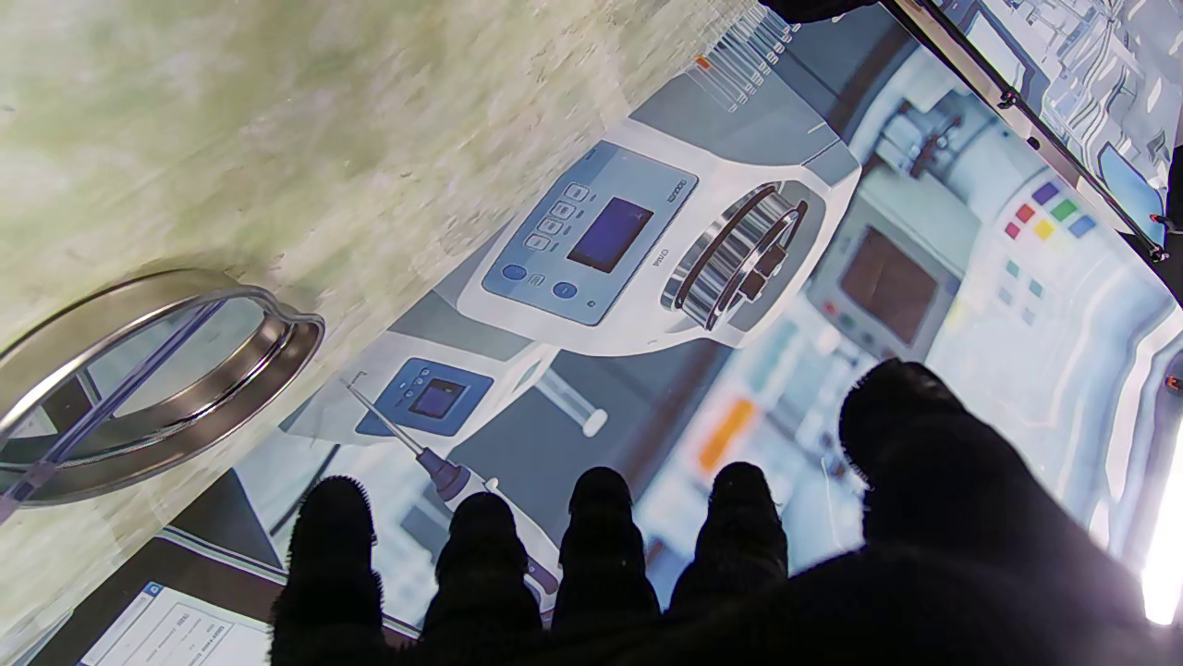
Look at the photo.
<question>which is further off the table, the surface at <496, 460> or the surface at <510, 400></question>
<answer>the surface at <496, 460></answer>
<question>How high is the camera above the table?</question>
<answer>~12.2 cm</answer>
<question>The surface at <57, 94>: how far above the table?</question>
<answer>~0.0 cm</answer>
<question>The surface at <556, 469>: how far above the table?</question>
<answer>~24.9 cm</answer>
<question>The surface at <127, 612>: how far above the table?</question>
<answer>~2.0 cm</answer>
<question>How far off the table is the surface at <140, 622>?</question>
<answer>~3.6 cm</answer>
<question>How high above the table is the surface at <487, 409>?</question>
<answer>~14.0 cm</answer>
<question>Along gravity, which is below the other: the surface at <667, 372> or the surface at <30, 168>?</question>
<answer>the surface at <30, 168></answer>
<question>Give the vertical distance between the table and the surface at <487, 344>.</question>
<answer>~8.6 cm</answer>
